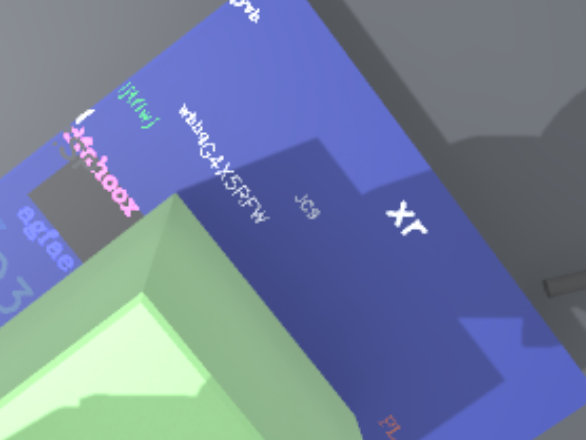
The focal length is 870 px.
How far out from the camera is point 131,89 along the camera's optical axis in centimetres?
20.1

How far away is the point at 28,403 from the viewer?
5.15 inches

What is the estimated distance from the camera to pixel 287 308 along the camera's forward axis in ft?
0.707

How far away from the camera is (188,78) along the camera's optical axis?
202 mm

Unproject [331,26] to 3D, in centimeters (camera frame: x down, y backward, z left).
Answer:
(-4.9, -22.2, -1.0)

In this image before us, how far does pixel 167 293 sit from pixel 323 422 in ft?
0.190

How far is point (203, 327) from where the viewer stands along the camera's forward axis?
0.483ft

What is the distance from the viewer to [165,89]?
0.662 feet

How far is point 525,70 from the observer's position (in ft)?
0.747

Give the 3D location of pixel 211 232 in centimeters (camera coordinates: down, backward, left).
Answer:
(0.3, -21.0, 2.0)

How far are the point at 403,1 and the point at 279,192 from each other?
0.195 ft

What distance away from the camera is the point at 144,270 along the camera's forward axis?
0.144 m

